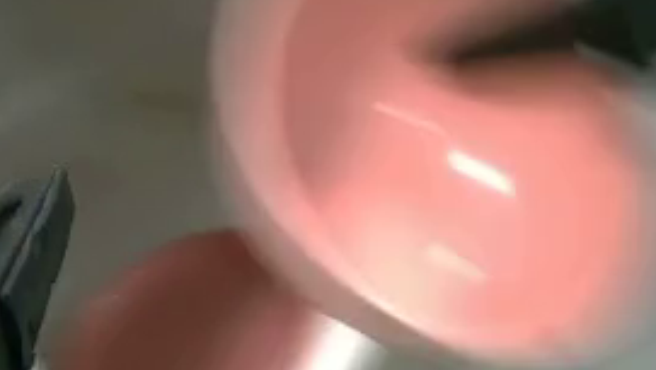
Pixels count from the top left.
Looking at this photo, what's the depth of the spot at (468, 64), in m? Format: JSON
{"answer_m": 0.305}
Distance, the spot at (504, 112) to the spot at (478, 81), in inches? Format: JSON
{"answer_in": 0.6}
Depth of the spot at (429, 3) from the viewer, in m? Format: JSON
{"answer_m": 0.298}
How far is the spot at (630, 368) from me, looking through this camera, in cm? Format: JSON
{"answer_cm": 65.3}
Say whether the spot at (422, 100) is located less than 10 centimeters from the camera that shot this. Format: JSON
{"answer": false}
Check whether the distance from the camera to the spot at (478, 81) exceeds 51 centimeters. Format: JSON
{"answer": false}
